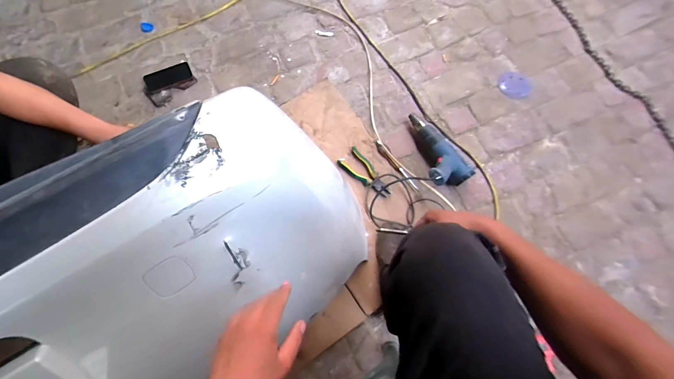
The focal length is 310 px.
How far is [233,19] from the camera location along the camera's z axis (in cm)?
114.0

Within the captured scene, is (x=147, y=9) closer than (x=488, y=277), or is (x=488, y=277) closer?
(x=488, y=277)

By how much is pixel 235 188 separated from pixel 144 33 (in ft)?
3.203

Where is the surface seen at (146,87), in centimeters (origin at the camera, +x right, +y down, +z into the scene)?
(-64.1, -34.3, 103.1)

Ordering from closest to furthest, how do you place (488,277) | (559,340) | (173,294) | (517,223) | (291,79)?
(488,277), (559,340), (173,294), (517,223), (291,79)

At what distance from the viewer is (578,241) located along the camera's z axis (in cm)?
97.9

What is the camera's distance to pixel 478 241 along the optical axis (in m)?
0.390

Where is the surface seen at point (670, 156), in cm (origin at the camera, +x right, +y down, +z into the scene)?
(116.5, -11.7, 107.0)

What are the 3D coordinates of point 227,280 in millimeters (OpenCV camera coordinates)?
(-194, 162, 543)

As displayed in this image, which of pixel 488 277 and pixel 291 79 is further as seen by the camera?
pixel 291 79

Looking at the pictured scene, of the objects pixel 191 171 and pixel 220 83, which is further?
pixel 220 83

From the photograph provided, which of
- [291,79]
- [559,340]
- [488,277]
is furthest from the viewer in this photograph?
[291,79]

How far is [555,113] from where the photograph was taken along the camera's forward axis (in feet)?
3.952

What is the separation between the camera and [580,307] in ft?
1.246

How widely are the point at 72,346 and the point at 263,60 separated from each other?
95.4cm

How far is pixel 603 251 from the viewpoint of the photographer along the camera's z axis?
96.6cm

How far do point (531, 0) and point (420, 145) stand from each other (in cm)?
77.1

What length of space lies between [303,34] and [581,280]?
1.096 meters

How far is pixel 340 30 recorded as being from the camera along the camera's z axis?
1.136m

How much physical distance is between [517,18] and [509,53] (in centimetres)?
13.7

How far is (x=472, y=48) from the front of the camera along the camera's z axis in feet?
3.815

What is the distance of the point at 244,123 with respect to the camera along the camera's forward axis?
21.39 inches

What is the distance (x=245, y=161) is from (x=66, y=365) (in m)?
0.397
